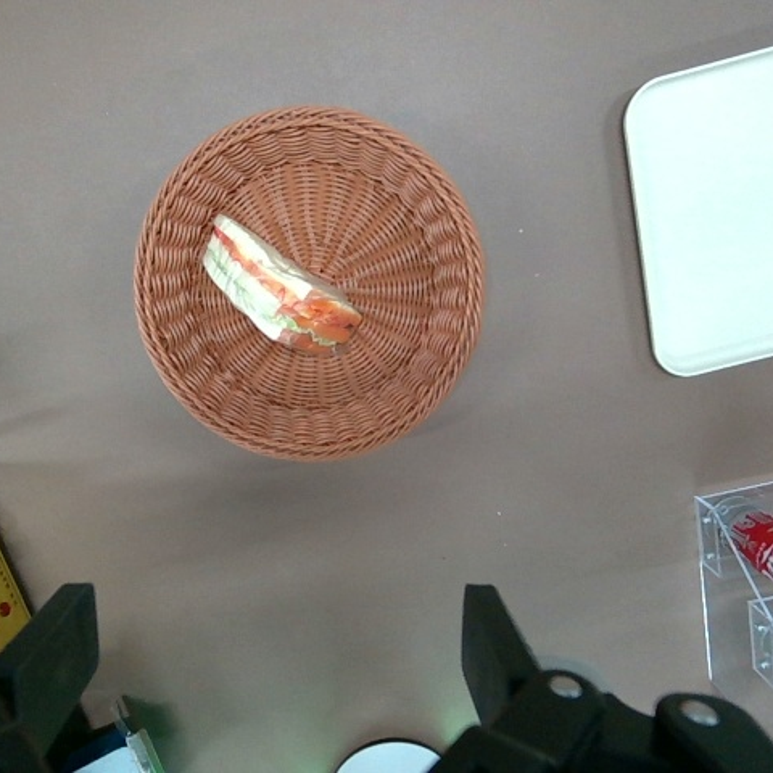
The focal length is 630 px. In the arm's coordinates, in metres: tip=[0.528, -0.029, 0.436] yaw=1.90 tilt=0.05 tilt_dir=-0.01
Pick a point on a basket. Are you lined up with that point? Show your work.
Basket: at (329, 184)
Going straight down, the gripper lands at: (322, 354)
Gap right in the image ≈ 0.007 m
Gap up in the image ≈ 0.149 m
Image right, in the arm's axes = (cos(yaw), sin(yaw)) = (cos(1.90), sin(1.90)) = (-0.323, 0.946)
Image up, in the arm's axes = (-sin(yaw), cos(yaw)) = (-0.946, -0.323)
Move = gap right × image right + gap up × image up = 0.007 × (-0.323, 0.946) + 0.149 × (-0.946, -0.323) = (-0.143, -0.042) m
Target = tip + move = (0.528, -0.029) + (-0.143, -0.042) = (0.385, -0.071) m
Distance to move = √((-0.143)² + (-0.042)²) = 0.149 m
Lined up (within 0.02 m)? 0.149 ≥ 0.02, so no
